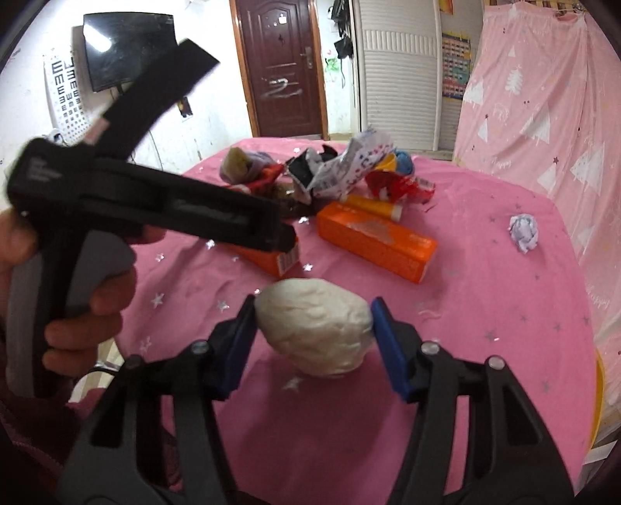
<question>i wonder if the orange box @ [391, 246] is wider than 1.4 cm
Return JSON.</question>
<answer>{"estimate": true}</answer>
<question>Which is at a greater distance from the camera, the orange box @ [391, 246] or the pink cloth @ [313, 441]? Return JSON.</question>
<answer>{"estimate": "orange box"}</answer>
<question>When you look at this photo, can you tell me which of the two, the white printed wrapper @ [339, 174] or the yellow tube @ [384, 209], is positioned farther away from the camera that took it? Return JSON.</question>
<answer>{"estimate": "yellow tube"}</answer>
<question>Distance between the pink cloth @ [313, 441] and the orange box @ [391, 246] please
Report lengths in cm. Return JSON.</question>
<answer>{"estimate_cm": 12.7}</answer>
